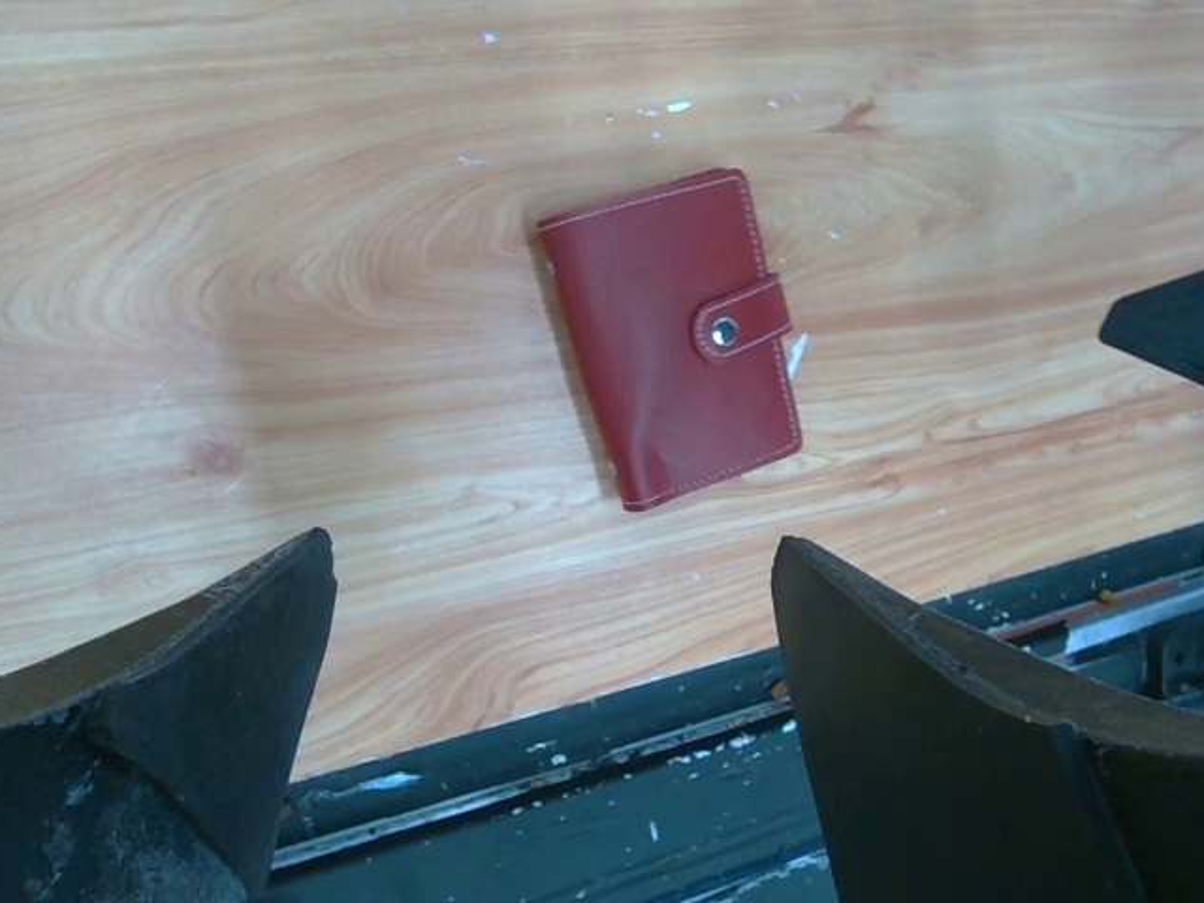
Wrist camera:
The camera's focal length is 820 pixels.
### How far into the scene is the snapped-shut card holder at x=670, y=292, counting from the camera? Use centimetres. No need to be exact. Say it as you would aloud.
twenty-seven centimetres

### Would a 4 centimetres slot accommodate the snapped-shut card holder at x=670, y=292 widthwise? Return a boolean.
false

